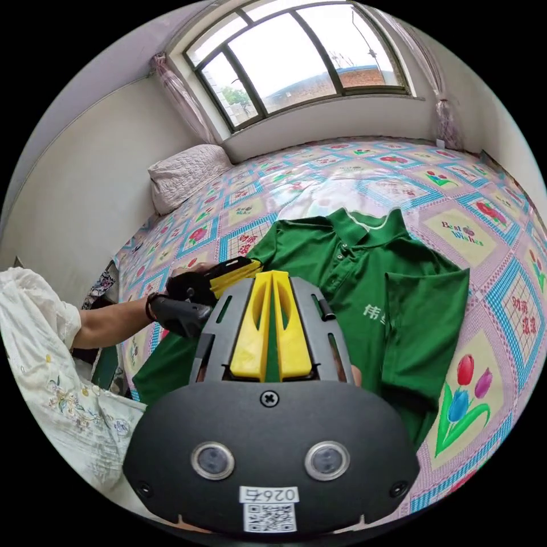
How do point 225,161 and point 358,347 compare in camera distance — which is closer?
point 358,347

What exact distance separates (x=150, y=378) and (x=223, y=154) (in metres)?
2.587

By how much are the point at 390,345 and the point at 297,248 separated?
309mm

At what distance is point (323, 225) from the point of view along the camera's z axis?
434 mm

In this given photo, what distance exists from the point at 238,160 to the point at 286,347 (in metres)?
2.649

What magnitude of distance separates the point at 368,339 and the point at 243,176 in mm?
1505

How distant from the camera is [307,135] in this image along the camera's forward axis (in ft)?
4.323

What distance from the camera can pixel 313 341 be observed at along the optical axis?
0.071 meters

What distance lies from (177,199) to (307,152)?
1.553 meters

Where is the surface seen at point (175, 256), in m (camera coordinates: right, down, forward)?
(-0.522, -0.111, 0.748)

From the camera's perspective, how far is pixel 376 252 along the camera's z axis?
319mm

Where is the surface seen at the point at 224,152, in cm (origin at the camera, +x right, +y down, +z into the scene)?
(-73.2, -179.9, 183.9)

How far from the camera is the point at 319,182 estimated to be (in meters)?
0.654

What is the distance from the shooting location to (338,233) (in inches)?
15.71

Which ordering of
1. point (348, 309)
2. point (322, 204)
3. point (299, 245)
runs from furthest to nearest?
point (322, 204), point (299, 245), point (348, 309)

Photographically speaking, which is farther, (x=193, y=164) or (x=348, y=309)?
(x=193, y=164)

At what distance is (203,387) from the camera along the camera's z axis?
1.83 inches

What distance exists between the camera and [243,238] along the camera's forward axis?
1.900ft

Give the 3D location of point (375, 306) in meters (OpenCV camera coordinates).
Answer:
(0.186, 0.053, 0.258)

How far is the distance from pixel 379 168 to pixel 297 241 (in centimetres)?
62.7

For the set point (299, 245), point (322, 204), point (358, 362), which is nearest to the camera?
point (358, 362)

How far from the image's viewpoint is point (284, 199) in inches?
25.80

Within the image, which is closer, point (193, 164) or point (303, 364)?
point (303, 364)
